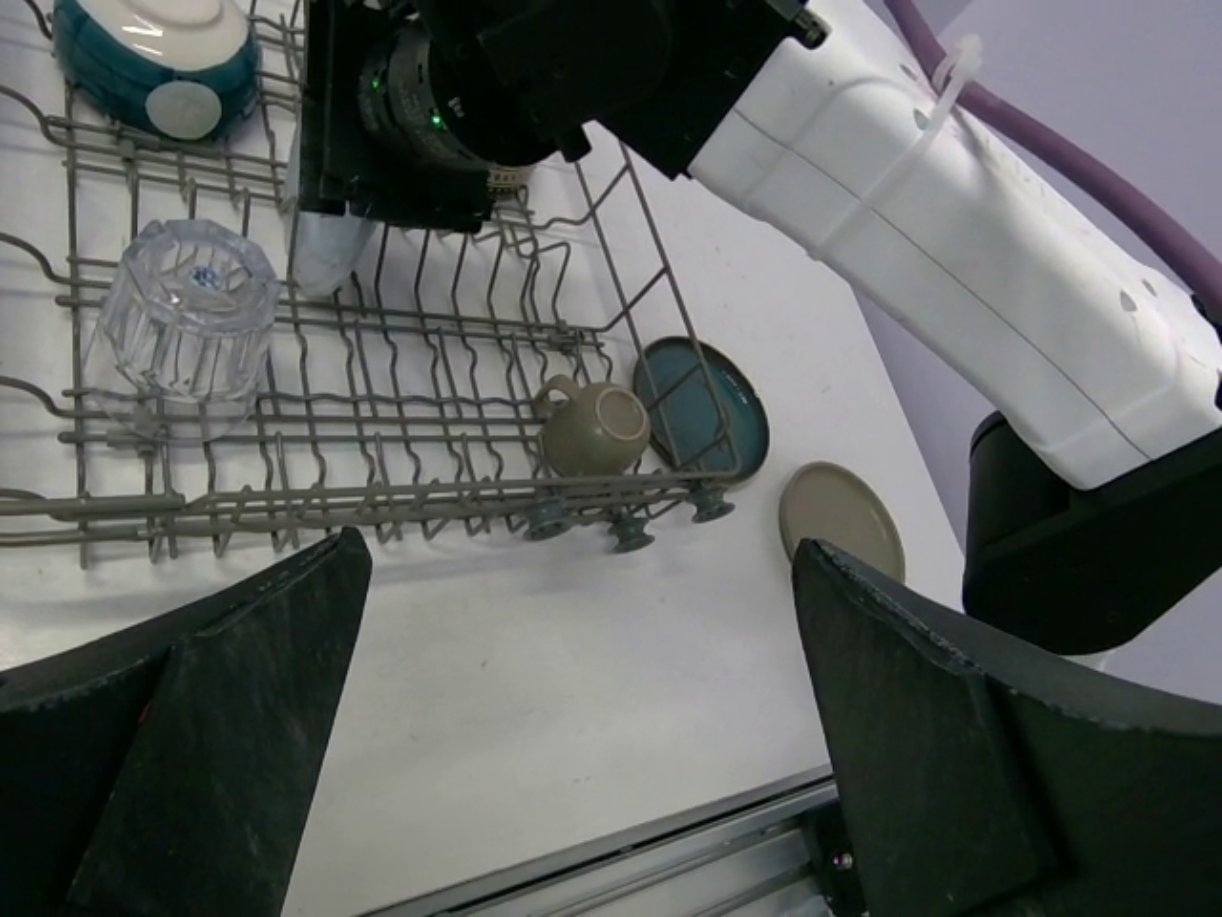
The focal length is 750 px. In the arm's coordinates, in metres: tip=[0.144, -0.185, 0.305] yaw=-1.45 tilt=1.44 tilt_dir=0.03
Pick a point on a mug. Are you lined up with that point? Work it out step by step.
Mug: at (596, 430)
Going straight down, the gripper lands at: (264, 753)
Gap right in the picture ≈ 0.147 m
Gap up in the picture ≈ 0.208 m
Picture right, in the arm's axes = (cos(yaw), sin(yaw)) = (cos(-1.45), sin(-1.45)) = (0.121, -0.993)
Picture up, in the arm's axes = (-sin(yaw), cos(yaw)) = (0.993, 0.121)
Move = gap right × picture right + gap up × picture up = 0.147 × (0.121, -0.993) + 0.208 × (0.993, 0.121) = (0.224, -0.121) m
Goal = tip + move = (0.144, -0.185) + (0.224, -0.121) = (0.368, -0.306) m
Length of the move = √(0.224² + (-0.121)²) = 0.255 m
Lined up (within 0.02 m)? 0.255 ≥ 0.02, so no
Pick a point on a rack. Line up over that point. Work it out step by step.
Rack: at (392, 425)
Going straight down, the gripper lands at: (264, 753)
Gap right in the picture ≈ 0.031 m
Gap up in the picture ≈ 0.203 m
Picture right, in the arm's axes = (cos(yaw), sin(yaw)) = (cos(-1.45), sin(-1.45)) = (0.121, -0.993)
Picture up, in the arm's axes = (-sin(yaw), cos(yaw)) = (0.993, 0.121)
Move = gap right × picture right + gap up × picture up = 0.031 × (0.121, -0.993) + 0.203 × (0.993, 0.121) = (0.205, -0.006) m
Goal = tip + move = (0.144, -0.185) + (0.205, -0.006) = (0.349, -0.191) m
Length of the move = √(0.205² + (-0.006)²) = 0.205 m
Lined up before the move (within 0.02 m)? 0.205 ≥ 0.02, so no
